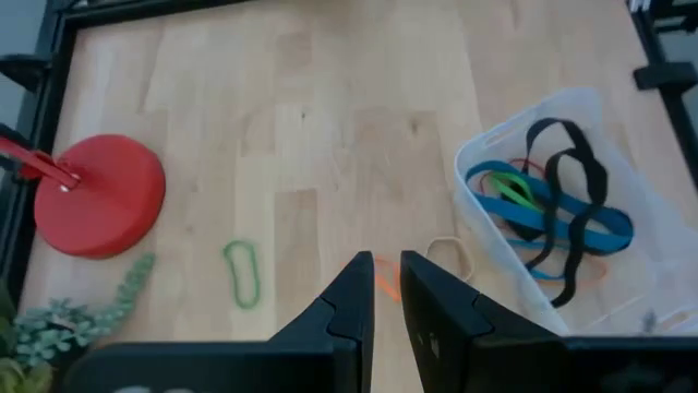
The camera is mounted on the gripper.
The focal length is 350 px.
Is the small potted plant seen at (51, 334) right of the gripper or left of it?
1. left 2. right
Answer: 1
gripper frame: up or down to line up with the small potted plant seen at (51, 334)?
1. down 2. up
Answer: 1
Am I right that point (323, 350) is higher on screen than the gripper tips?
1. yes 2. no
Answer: 2
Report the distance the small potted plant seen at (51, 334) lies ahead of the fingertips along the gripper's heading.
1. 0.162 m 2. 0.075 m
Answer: 1
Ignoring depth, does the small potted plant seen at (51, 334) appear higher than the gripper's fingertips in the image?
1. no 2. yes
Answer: 1
